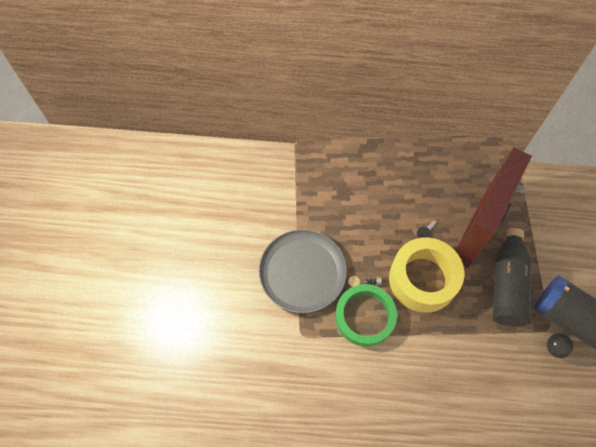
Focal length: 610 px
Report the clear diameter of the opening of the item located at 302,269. 14.5cm
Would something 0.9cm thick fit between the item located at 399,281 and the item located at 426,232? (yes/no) yes
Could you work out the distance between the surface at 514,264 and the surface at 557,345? 14.3cm
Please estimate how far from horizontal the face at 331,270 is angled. 0°
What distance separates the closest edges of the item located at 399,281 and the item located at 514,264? 5.6cm
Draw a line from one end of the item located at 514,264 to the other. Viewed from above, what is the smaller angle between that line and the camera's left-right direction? 80°
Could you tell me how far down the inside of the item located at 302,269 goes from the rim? 1.6cm
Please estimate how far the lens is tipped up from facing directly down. 24°
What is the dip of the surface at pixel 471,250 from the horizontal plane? 90°
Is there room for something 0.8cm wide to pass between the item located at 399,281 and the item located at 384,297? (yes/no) yes
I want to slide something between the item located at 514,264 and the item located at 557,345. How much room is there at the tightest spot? 3.9cm
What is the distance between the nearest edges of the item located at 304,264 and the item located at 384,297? 0.5cm
